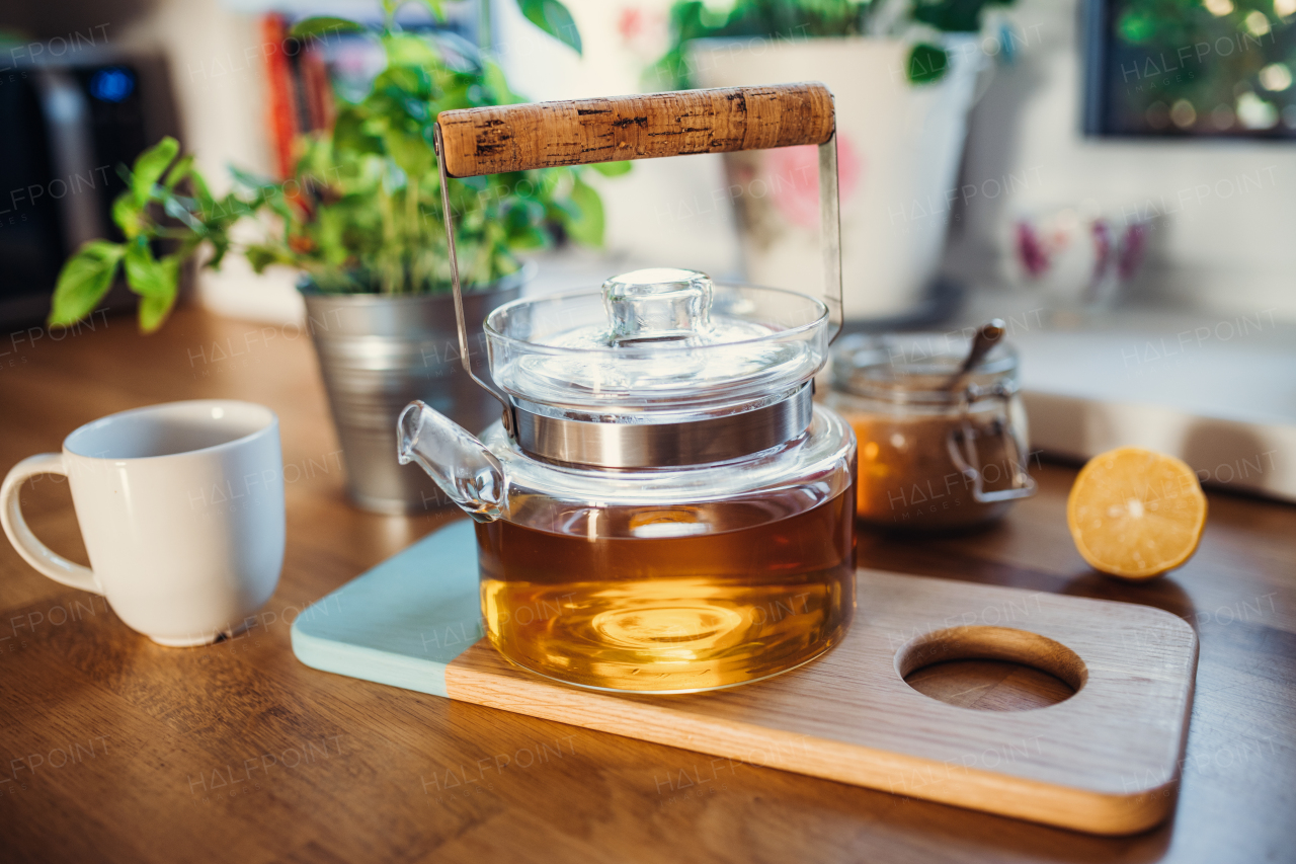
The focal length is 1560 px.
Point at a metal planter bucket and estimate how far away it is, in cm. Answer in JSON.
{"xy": [396, 377], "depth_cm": 73.5}
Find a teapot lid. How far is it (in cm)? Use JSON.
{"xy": [658, 369], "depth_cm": 57.1}
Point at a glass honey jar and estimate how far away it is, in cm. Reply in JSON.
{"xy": [932, 429], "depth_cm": 69.5}
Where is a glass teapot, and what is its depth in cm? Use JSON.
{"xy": [652, 458], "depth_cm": 56.1}
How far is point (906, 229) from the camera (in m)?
0.900
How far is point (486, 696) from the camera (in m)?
0.590
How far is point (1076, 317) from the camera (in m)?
0.914
